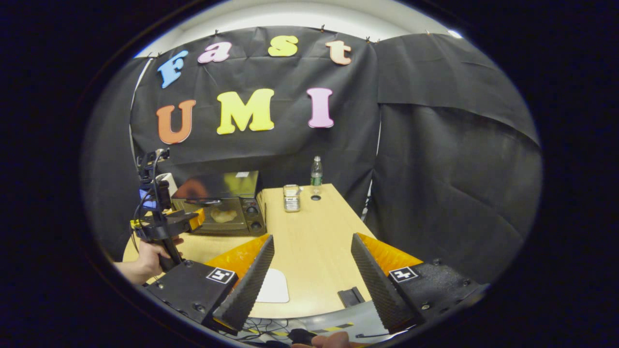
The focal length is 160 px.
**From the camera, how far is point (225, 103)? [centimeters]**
~73.1 cm

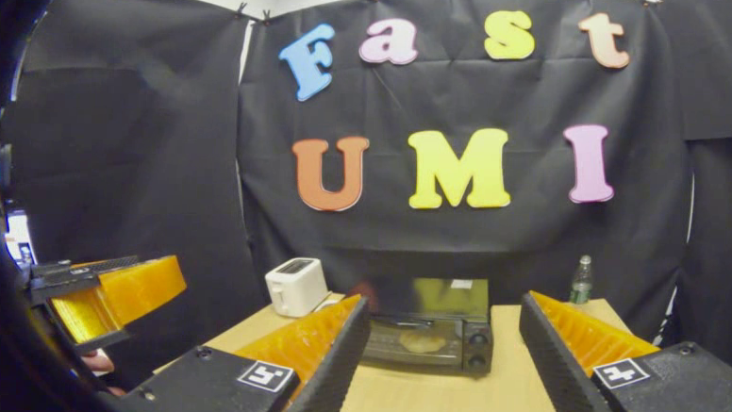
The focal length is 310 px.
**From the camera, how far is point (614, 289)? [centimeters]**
~80.8 cm

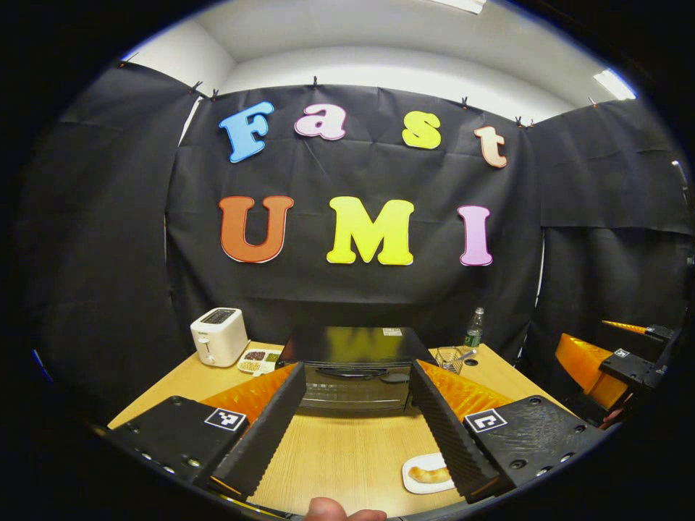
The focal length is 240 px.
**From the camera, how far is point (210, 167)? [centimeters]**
~79.5 cm

